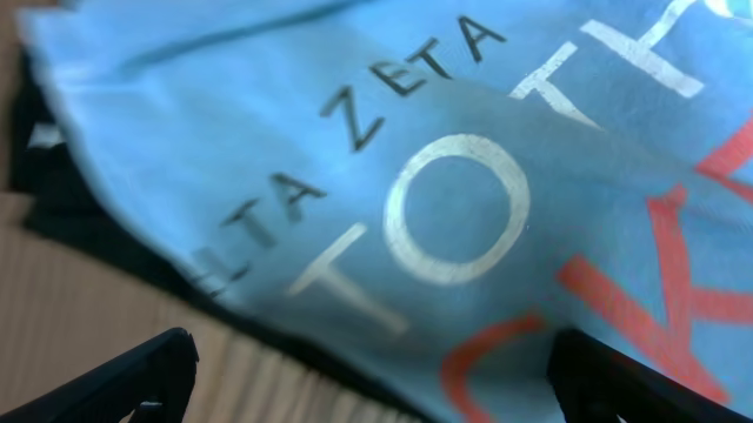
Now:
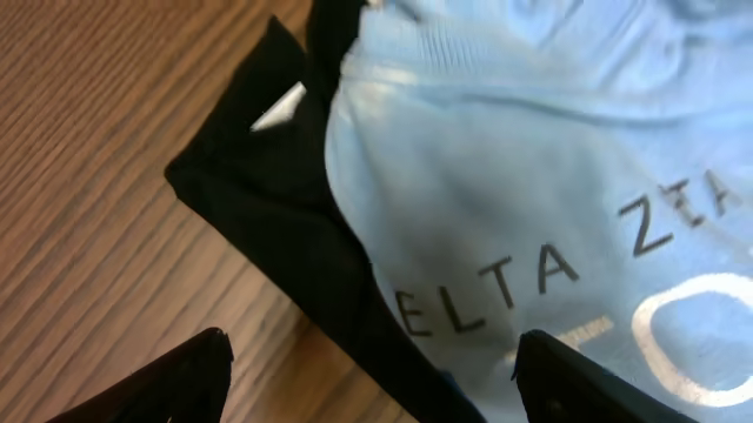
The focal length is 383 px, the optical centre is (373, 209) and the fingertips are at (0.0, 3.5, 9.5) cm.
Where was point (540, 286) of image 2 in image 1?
[291, 215]
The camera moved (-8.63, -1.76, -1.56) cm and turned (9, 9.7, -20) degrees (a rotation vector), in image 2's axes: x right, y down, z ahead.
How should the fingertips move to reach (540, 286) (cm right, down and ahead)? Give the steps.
Match in image 1: (291, 215)
Lens distortion: small
With the camera's turn undone = (291, 215) rotated by (-9, -9.7, 20) degrees = (212, 234)
Shift in x = 212 - 540 = -328 px
Pixels from centre = 212 - 373 = -161 px
Depth = (focal length * move right - pixels from centre * move ahead) / shift = (383 * (-8.63) - (-161) * (-1.56)) / (-328) = (-3305.29 - 251.16) / (-328) = -3556.45 / (-328) = 10.8 cm
Right of the camera = (x - centre x) * depth / focal length = (540 - 373) * 10.8 / 383 = 4.7 cm
Down from the camera = (y - centre y) * depth / focal length = (286 - 209) * 10.8 / 383 = 2.2 cm
Offset = (right, down, depth) - fingertips = (4.7, 2.2, 10.8) - (0.0, 3.5, 9.5) = (4.7, -1.3, 1.3) cm
Is that point where the fingertips would close? no
